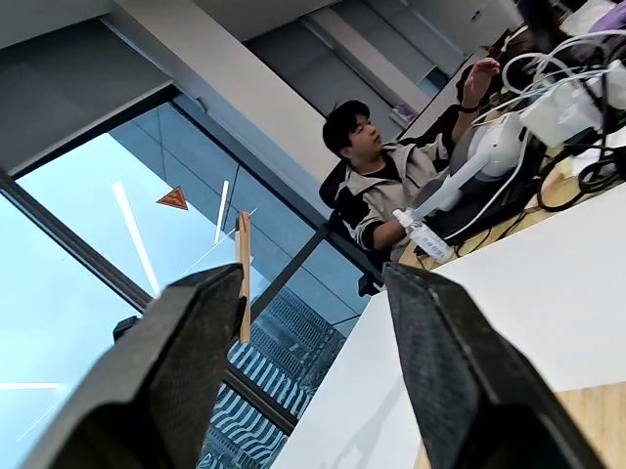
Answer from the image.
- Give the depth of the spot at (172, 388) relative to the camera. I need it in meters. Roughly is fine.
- 0.06 meters
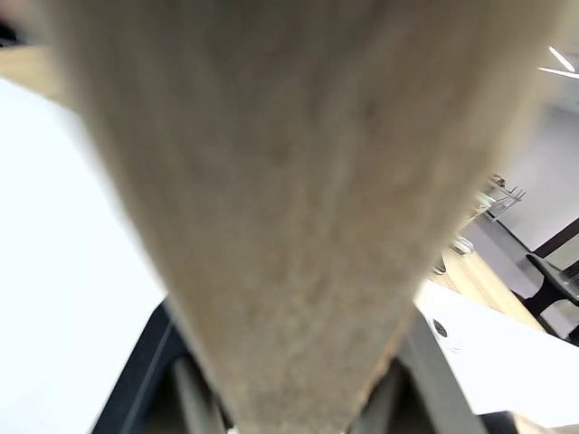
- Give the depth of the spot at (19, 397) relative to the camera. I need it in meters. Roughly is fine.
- 0.15 meters
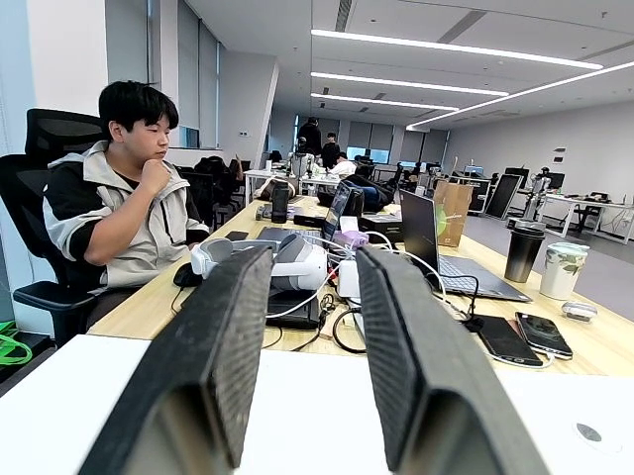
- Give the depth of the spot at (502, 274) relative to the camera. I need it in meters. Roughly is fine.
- 1.03 meters
